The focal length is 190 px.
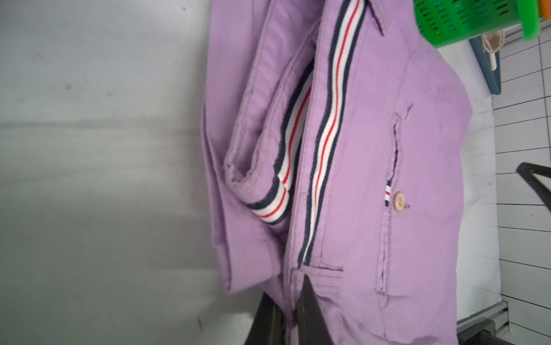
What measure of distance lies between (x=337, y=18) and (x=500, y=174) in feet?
2.475

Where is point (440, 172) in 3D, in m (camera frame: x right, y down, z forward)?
(0.176, 0.001, 0.211)

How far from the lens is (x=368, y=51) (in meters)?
0.122

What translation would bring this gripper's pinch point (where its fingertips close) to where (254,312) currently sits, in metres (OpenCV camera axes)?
(-0.014, 0.022, 0.011)

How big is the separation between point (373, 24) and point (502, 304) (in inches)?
28.04

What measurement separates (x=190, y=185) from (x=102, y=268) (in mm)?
41

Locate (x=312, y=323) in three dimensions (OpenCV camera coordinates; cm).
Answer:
(1.1, 4.8, 6.5)

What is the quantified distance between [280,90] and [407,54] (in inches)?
5.93

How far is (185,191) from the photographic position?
8.7cm

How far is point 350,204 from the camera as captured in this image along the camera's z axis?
12.1 centimetres

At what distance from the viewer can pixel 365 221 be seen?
130 mm

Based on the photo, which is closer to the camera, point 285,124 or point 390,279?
point 285,124

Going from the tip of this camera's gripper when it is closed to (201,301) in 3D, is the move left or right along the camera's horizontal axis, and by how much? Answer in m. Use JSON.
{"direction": "left", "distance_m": 0.037}

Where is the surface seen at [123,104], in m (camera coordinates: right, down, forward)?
(-0.061, -0.025, 0.075)

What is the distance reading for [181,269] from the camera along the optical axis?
0.284 ft

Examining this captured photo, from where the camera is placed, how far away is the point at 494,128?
0.572 m

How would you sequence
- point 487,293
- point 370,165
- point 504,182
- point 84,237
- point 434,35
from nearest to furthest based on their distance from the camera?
point 84,237, point 370,165, point 434,35, point 487,293, point 504,182

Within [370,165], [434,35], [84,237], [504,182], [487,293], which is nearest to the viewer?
[84,237]

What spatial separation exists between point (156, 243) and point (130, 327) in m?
0.030

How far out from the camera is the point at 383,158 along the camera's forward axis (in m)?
0.142

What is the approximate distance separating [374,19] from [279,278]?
0.154 meters

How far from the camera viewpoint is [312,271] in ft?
0.348

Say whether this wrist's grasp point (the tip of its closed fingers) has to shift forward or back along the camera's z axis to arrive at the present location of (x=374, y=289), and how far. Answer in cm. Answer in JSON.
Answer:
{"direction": "forward", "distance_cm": 4.2}

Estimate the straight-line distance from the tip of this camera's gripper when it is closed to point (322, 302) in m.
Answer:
0.039

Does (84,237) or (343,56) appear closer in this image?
(84,237)

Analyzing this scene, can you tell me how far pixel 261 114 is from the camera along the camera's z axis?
8.7cm

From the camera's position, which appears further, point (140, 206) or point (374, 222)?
point (374, 222)
